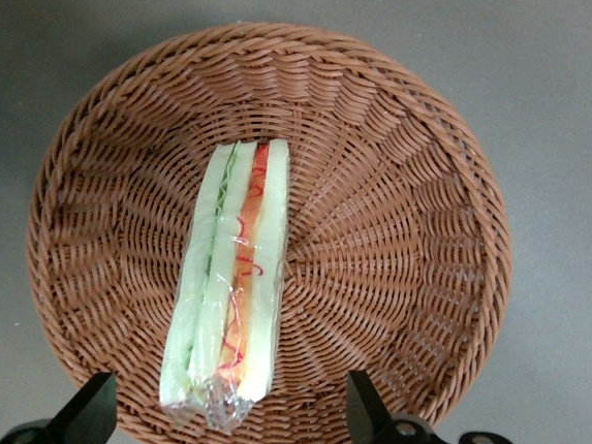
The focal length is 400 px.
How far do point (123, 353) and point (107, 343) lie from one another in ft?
0.047

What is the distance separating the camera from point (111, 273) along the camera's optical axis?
0.287 m

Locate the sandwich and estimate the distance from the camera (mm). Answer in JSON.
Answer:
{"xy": [229, 286], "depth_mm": 195}

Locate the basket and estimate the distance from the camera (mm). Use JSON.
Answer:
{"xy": [425, 189], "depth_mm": 256}

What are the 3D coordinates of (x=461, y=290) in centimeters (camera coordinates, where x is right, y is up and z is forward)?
(10.4, -4.3, 25.3)

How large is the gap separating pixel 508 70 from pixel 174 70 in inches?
8.22

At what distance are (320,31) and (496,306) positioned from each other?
0.605 ft

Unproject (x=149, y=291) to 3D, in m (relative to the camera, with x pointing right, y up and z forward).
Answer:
(-0.108, -0.051, 0.291)

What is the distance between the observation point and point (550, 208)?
0.279 metres

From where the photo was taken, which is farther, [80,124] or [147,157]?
[147,157]

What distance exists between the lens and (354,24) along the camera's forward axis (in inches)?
10.10

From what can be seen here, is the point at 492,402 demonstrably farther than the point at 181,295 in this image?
Yes

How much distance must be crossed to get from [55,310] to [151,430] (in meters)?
0.105

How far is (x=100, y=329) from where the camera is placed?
0.278 meters

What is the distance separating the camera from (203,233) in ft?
0.704

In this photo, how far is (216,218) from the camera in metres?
0.217

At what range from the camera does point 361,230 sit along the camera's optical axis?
0.268 meters

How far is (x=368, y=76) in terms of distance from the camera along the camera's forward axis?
0.691 feet

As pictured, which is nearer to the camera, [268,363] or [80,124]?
[268,363]
